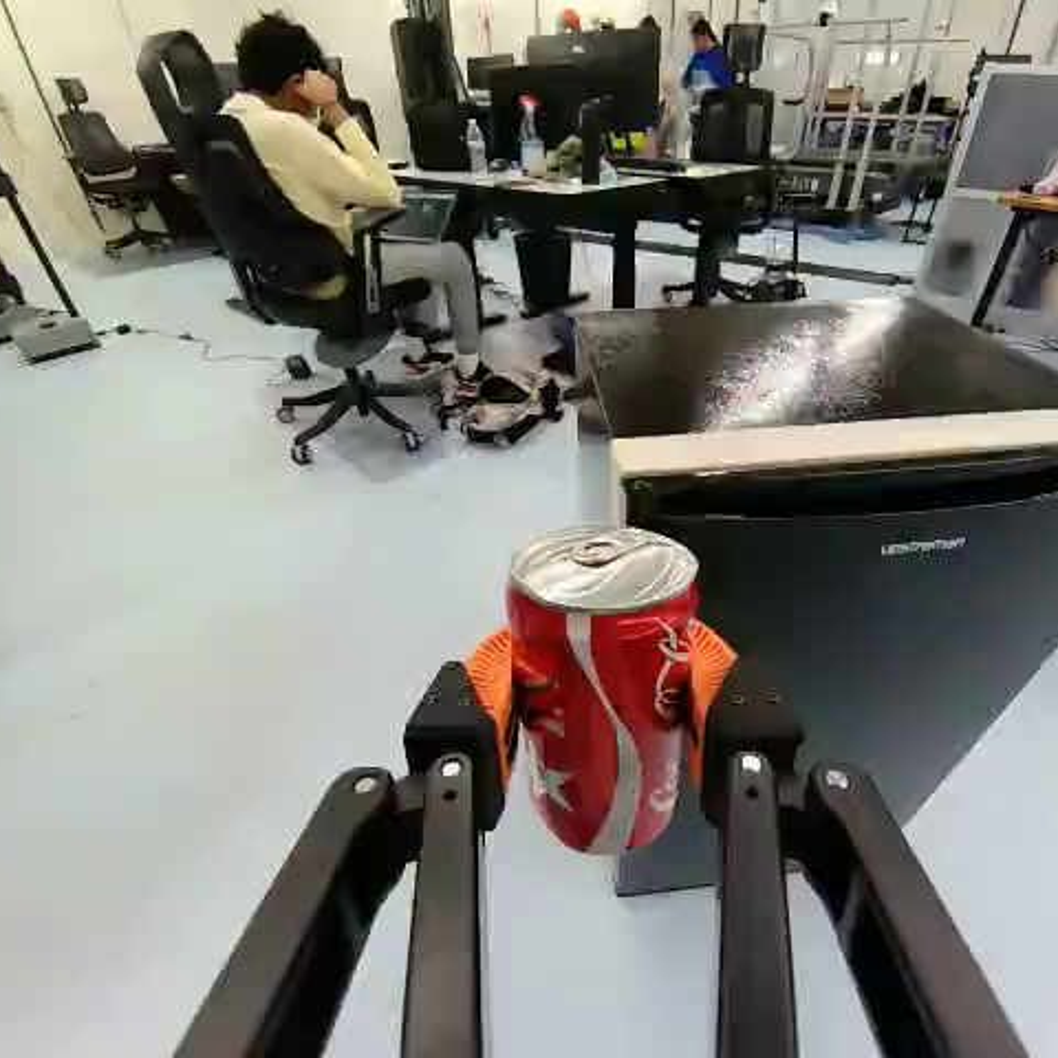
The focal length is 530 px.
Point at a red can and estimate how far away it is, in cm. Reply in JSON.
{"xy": [605, 600], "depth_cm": 14.5}
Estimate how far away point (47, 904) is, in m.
0.84
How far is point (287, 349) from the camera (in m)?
2.86
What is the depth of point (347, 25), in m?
4.57
